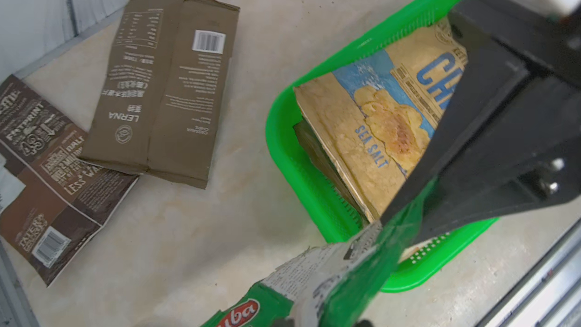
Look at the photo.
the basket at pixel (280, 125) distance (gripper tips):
31.0 cm
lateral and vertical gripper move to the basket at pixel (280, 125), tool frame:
left: 3.8 cm and down: 6.6 cm
